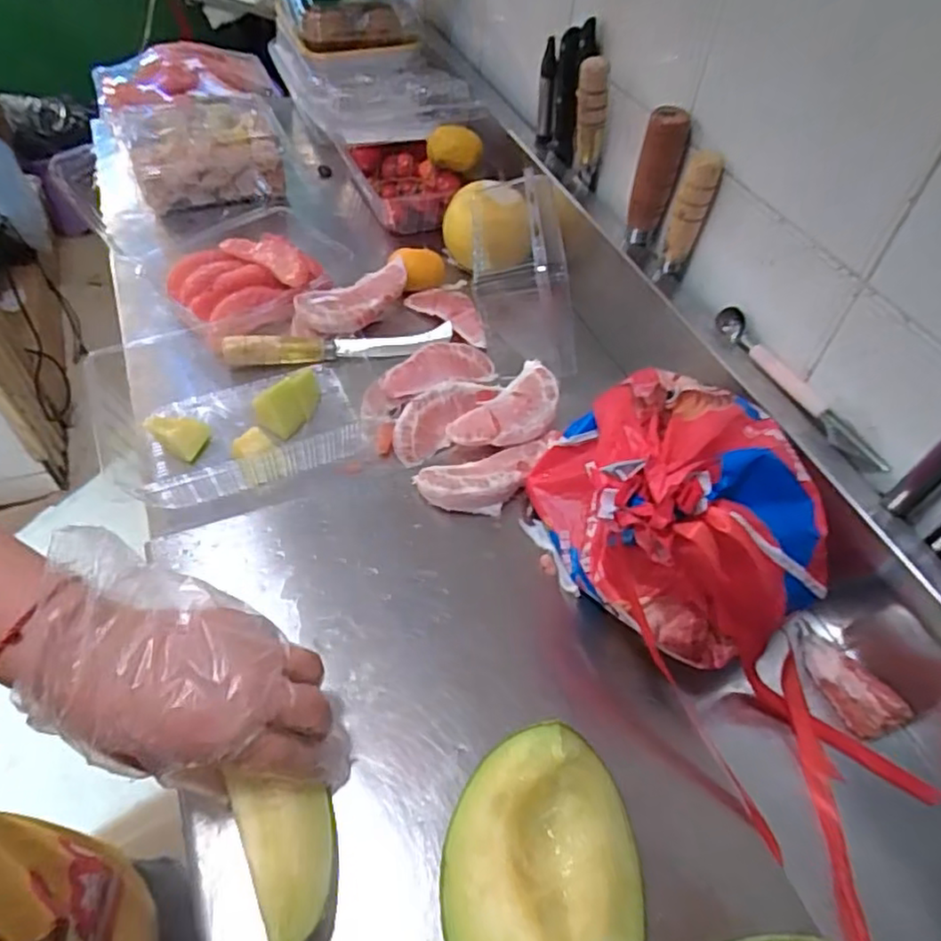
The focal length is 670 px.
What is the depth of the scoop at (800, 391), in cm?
47.5
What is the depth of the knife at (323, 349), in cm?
60.6
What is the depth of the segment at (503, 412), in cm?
54.6
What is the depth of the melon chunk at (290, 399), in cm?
54.6
